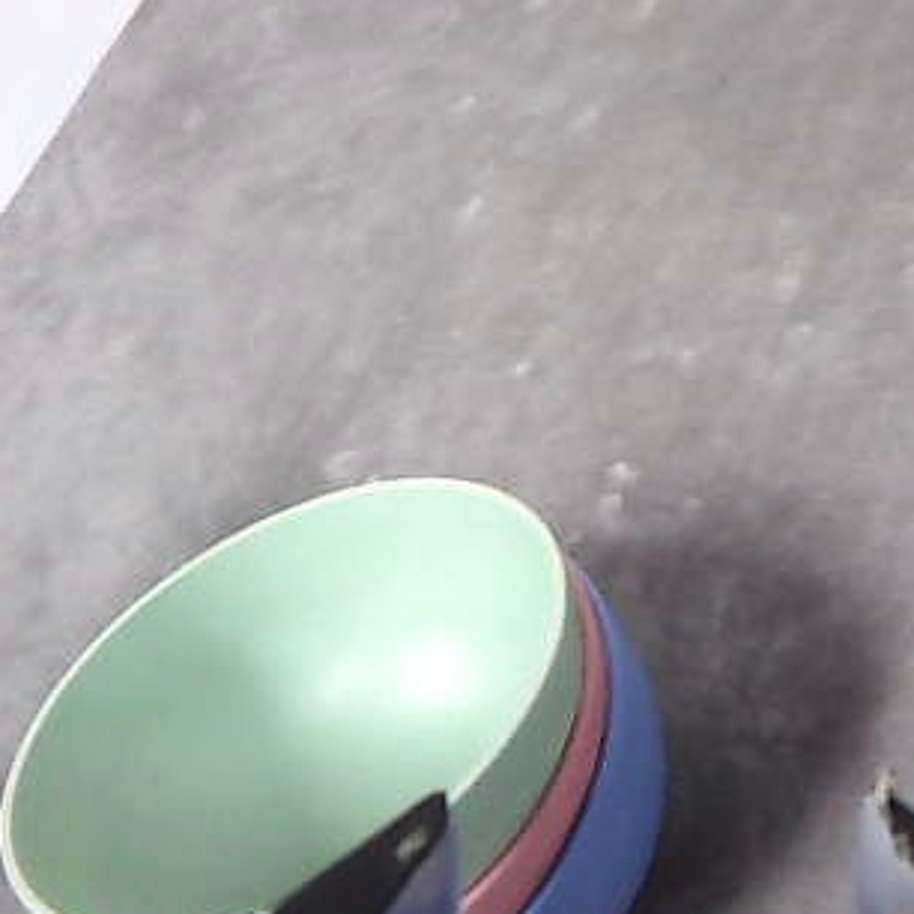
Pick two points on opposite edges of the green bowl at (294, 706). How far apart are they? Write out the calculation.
Actual span ≈ 15.1 cm
Edge pixels: (1, 807), (581, 633)
Apparent span = sqrt((581 - 1)^2 + (807 - 633)^2) = 606 px
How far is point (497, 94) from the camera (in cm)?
64.8
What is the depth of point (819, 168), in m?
0.50
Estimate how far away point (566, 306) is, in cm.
53.9
